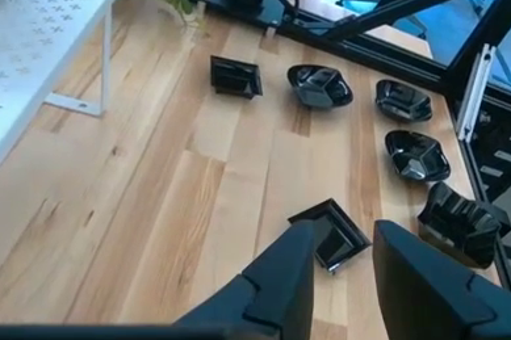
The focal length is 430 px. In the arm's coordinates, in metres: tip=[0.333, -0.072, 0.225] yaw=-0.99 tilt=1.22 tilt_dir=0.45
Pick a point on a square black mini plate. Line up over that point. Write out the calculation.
Square black mini plate: at (340, 238)
Spot straight below the gripper: below the picture
Gap right in the picture ≈ 0.096 m
Gap up in the picture ≈ 0.197 m
Picture right, in the arm's axes = (cos(yaw), sin(yaw)) = (cos(-0.99), sin(-0.99)) = (0.549, -0.836)
Picture up, in the arm's axes = (-sin(yaw), cos(yaw)) = (0.836, 0.549)
Move = gap right × picture right + gap up × picture up = 0.096 × (0.549, -0.836) + 0.197 × (0.836, 0.549) = (0.217, 0.028) m
Goal = tip + move = (0.333, -0.072) + (0.217, 0.028) = (0.550, -0.044) m
Distance to move = √(0.217² + 0.028²) = 0.219 m
Lined up already (within 0.02 m)? 0.219 ≥ 0.02, so no
